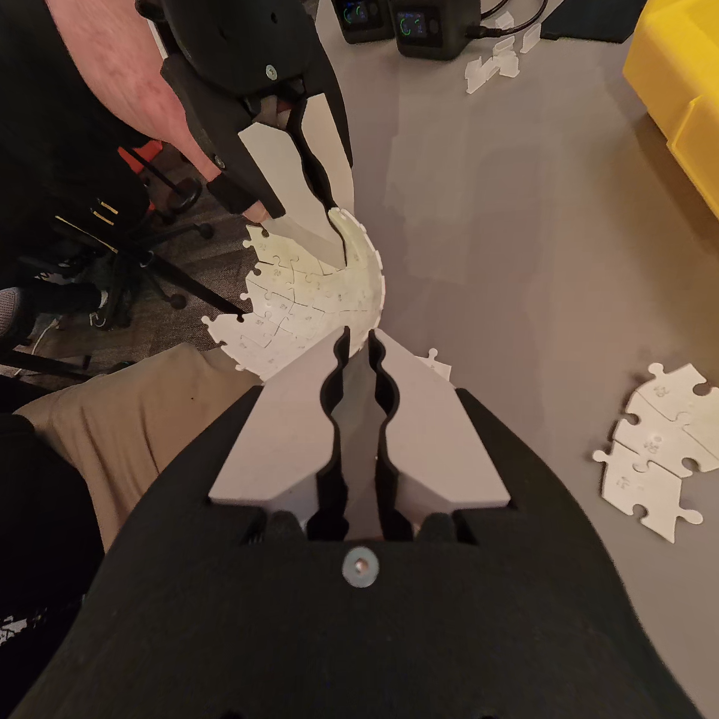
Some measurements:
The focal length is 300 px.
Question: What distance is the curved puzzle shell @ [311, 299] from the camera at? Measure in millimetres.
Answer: Around 221 mm.

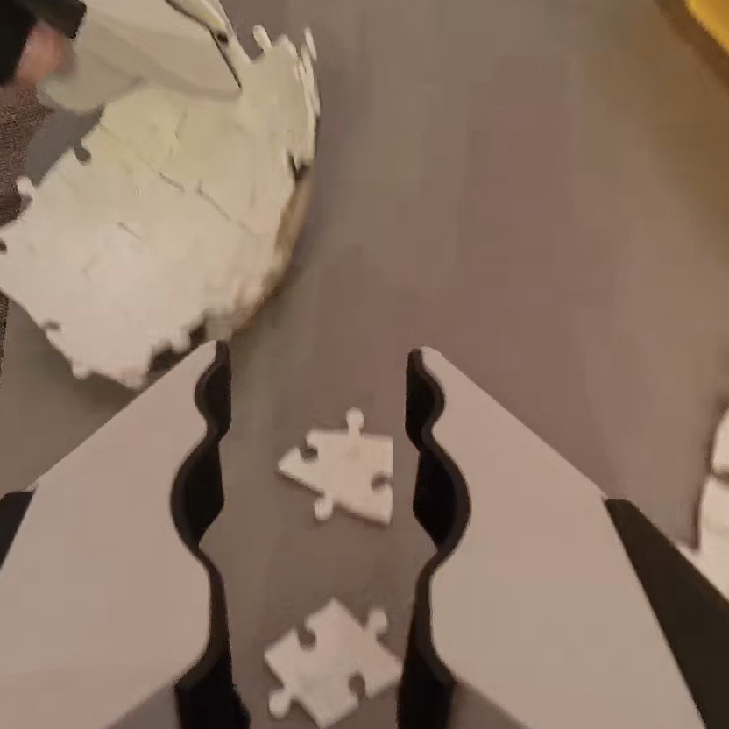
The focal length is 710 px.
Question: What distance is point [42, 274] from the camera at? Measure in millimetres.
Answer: Around 252 mm.

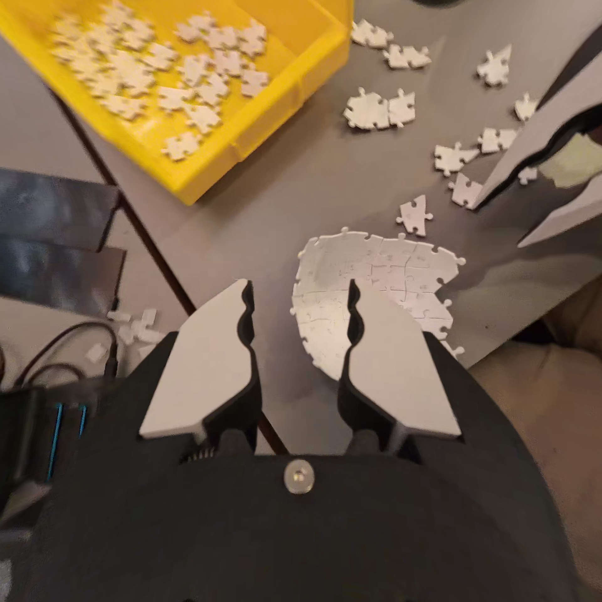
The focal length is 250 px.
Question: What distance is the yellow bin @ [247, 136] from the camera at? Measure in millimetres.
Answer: Around 217 mm.

